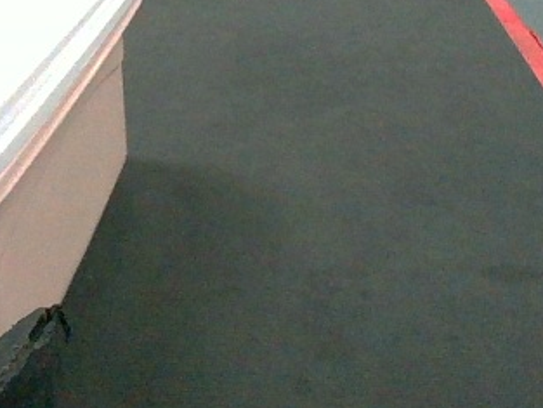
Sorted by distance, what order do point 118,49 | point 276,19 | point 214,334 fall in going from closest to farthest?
point 214,334
point 118,49
point 276,19

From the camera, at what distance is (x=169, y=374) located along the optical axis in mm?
380

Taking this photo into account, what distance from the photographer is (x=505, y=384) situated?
37.4 centimetres

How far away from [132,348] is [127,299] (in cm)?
4.1

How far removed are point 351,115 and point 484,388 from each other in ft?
1.060

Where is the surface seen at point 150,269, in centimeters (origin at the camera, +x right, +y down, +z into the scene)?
(-7.9, 4.2, 45.2)

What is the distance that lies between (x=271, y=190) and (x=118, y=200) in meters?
0.114

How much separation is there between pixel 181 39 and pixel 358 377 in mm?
532

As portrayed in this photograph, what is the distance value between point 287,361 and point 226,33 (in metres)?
0.523

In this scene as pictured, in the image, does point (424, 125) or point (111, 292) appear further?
point (424, 125)

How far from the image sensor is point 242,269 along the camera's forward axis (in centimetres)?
45.2

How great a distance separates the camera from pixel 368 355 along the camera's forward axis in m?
0.392

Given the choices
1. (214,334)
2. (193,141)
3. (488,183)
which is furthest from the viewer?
(193,141)

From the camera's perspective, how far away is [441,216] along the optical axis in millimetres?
503

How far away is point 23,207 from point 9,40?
0.083 meters

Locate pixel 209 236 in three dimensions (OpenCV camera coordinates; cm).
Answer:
(-4.3, 2.3, 48.1)

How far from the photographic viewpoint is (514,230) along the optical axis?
0.488 meters

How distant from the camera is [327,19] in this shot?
85.7cm

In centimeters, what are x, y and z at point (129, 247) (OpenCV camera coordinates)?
(-9.6, 2.9, 47.1)

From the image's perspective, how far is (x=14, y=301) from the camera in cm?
33.0

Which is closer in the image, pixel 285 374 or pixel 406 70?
pixel 285 374

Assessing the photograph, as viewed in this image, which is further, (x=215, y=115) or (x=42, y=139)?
(x=215, y=115)

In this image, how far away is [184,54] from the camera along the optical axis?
760 mm
